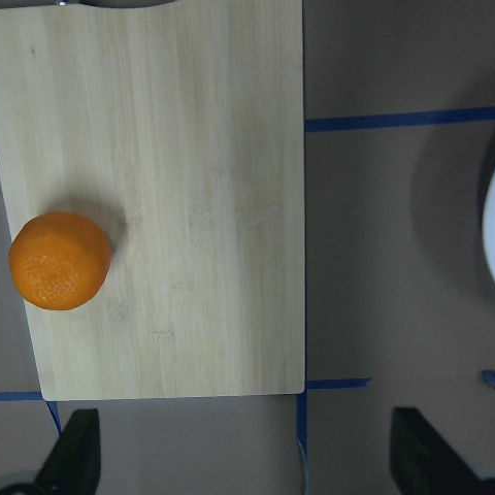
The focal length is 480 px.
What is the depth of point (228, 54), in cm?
35.4
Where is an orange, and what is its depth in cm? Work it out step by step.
Location: (60, 255)
Edges: (11, 245), (105, 276)
Size in the image = sqrt((105 - 11)^2 + (276 - 245)^2) = 99 px
Physical size ≈ 6.9 cm
Depth = focal length * physical size / size in the image = 480 * 6.9 / 99 = 33.5 cm
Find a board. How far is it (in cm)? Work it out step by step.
Location: (152, 121)
Edges: (5, 203), (303, 195)
Size in the image = sqrt((303 - 5)^2 + (203 - 195)^2) = 298 px
Physical size ≈ 24.3 cm
Depth = focal length * physical size / size in the image = 480 * 24.3 / 298 = 39.1 cm
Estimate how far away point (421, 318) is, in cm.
42.6
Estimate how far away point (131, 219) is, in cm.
39.3
